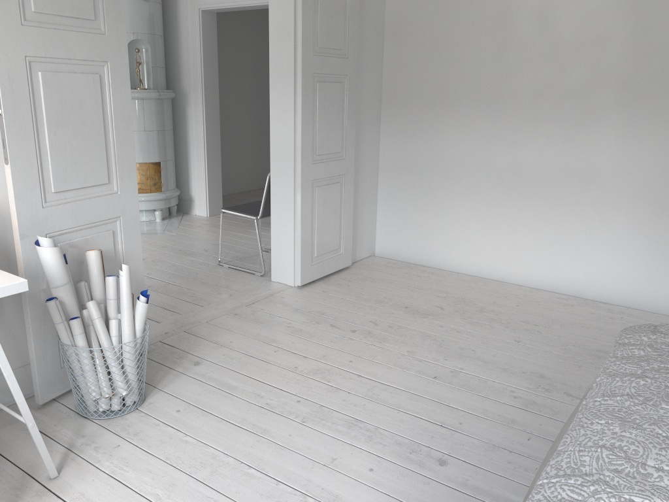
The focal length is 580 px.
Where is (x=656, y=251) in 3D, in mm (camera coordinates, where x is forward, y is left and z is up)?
(3819, -2125, -20)

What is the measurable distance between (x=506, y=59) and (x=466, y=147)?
683 mm

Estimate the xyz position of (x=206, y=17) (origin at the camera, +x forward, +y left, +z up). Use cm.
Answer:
(592, 131, 237)

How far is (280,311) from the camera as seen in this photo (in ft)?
12.3

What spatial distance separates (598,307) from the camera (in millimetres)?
3926

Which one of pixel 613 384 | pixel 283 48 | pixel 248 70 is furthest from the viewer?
pixel 248 70

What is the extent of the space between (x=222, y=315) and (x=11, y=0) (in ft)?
6.77

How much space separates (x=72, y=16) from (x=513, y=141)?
2992mm

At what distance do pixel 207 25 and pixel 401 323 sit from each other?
401 cm

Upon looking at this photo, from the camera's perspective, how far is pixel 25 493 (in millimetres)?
2037

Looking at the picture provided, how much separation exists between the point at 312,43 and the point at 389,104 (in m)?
1.10

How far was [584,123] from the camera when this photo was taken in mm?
3908

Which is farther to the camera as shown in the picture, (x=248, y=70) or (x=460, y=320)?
(x=248, y=70)

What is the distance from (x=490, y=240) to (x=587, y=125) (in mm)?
1069

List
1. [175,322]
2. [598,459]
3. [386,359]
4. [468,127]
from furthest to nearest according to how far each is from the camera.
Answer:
[468,127], [175,322], [386,359], [598,459]

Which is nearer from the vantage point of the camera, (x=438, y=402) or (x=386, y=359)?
(x=438, y=402)

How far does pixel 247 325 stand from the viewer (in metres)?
3.51

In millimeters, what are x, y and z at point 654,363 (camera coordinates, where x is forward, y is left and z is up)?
(1779, -982, -350)

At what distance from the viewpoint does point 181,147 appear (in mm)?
6395

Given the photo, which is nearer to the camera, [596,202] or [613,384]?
[613,384]

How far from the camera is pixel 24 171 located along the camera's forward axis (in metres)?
2.33

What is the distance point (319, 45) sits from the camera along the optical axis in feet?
12.7

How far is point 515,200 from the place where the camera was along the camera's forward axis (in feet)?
14.1
